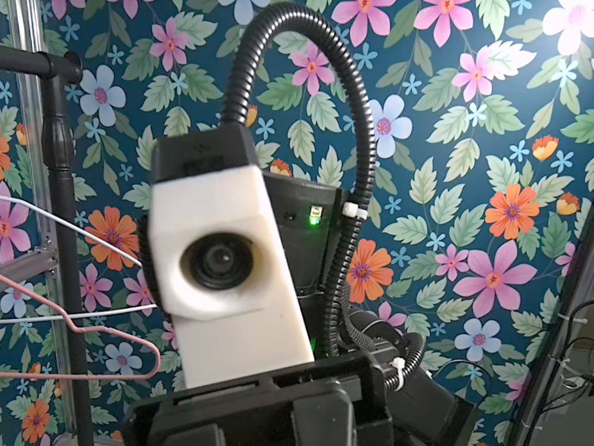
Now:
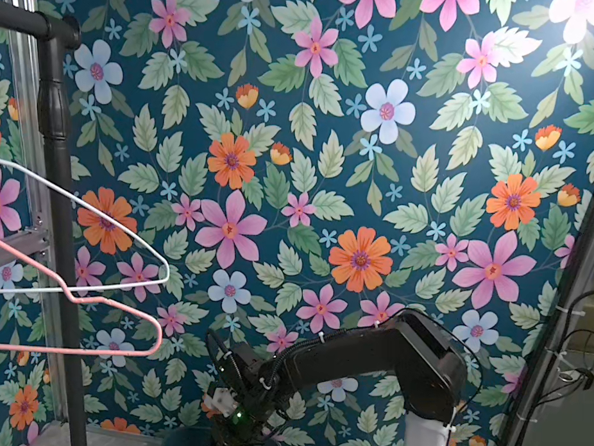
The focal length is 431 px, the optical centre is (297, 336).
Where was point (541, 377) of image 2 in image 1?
[545, 384]
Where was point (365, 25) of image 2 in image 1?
[360, 43]
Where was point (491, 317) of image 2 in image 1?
[493, 325]
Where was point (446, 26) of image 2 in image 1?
[441, 42]
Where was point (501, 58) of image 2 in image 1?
[496, 71]
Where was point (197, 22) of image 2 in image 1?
[196, 45]
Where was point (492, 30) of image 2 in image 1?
[487, 44]
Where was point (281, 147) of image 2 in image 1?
[281, 164]
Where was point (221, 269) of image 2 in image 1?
hidden
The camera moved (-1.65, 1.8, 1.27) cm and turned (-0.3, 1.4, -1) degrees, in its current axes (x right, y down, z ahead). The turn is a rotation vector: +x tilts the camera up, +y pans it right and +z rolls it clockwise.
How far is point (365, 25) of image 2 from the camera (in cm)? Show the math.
Same point in image 1: (360, 43)
Lens distortion: small, but non-square pixels can throw off triangulation
Estimated depth ~ 70.4 cm
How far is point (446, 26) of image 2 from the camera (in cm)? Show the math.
Same point in image 1: (441, 42)
Lens distortion: small, but non-square pixels can throw off triangulation
Estimated depth ~ 69.3 cm
